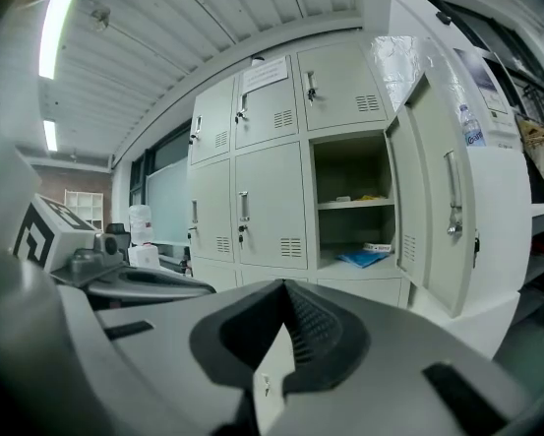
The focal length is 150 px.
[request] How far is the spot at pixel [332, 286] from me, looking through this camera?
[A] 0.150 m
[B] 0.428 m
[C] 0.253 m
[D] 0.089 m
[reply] [B]
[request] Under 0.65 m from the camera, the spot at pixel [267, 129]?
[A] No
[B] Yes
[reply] [B]
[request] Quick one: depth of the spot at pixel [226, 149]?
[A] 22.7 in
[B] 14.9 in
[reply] [A]
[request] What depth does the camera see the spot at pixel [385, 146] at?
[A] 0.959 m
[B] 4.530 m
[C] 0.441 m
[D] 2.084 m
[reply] [C]
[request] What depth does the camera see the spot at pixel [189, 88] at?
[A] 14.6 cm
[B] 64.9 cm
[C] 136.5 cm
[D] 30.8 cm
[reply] [C]
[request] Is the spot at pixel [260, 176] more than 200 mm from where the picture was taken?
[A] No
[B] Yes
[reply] [B]
